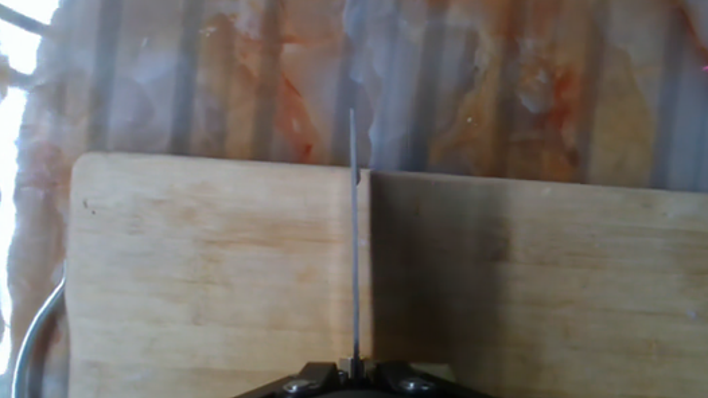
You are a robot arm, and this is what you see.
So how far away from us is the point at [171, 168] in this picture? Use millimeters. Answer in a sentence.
The distance from the camera to the point at [171, 168] is 286 mm.
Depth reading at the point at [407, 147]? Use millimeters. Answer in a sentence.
The range from the camera to the point at [407, 147] is 302 mm.
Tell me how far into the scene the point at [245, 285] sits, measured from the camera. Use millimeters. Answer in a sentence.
The point at [245, 285] sits 286 mm from the camera.
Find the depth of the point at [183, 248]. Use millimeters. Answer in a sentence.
Relative to the camera, the point at [183, 248] sits at a depth of 287 mm.
